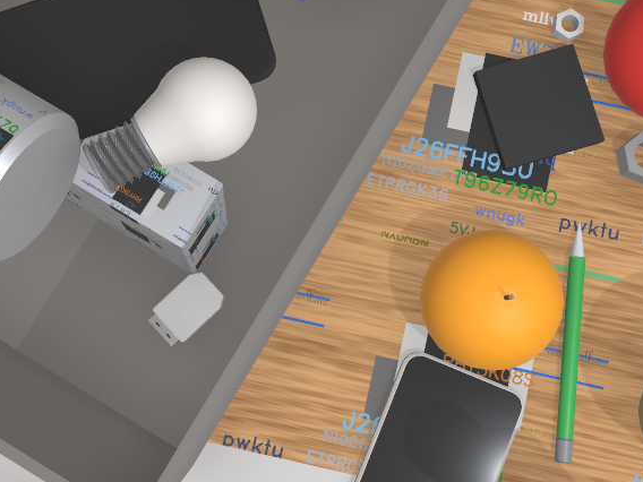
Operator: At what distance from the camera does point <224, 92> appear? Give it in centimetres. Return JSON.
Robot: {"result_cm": 36.2}
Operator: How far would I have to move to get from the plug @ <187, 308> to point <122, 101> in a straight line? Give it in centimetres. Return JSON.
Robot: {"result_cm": 13.2}
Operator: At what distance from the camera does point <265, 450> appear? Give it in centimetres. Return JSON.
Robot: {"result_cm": 49.1}
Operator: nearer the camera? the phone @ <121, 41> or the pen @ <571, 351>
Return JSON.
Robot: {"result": "phone"}
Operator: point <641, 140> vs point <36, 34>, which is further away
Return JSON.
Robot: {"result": "point <641, 140>"}
